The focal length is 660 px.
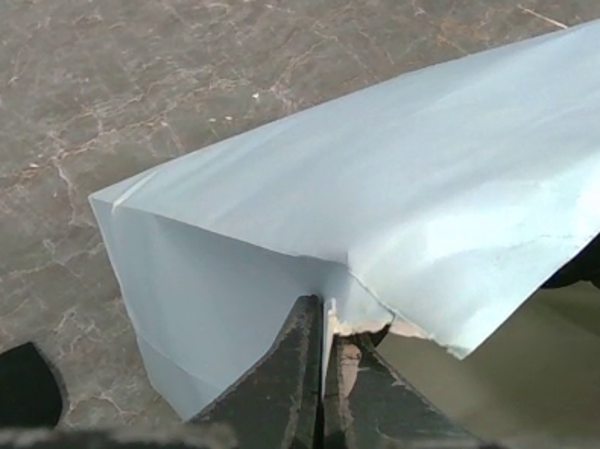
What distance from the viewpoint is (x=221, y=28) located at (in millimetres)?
454

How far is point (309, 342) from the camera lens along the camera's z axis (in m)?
0.112

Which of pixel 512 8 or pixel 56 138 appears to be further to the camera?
pixel 512 8

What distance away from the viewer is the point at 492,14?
1.701ft

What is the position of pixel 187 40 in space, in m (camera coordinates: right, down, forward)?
(-0.074, -0.123, 0.444)

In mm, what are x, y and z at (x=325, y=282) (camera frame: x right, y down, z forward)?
(5, 12, 133)

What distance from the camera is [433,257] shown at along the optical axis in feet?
0.399

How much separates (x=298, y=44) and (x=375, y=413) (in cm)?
40.9

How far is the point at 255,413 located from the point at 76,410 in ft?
0.931

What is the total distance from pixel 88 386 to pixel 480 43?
1.218 ft

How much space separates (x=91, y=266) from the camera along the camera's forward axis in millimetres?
368

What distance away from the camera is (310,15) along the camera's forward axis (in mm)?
476

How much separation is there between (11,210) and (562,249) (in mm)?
328

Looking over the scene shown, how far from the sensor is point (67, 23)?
0.430 metres

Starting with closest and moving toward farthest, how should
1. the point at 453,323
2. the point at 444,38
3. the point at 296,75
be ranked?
the point at 453,323
the point at 296,75
the point at 444,38

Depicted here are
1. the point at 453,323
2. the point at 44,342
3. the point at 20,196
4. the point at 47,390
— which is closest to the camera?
the point at 453,323

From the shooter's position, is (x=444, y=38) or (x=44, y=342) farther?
(x=444, y=38)

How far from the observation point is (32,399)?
1.053 feet

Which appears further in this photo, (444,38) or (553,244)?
(444,38)

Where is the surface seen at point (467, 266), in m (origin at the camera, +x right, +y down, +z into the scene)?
(0.031, 0.008, 0.119)

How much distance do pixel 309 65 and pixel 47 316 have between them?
236mm

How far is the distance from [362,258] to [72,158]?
308 millimetres

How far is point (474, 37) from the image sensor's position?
50.4 centimetres
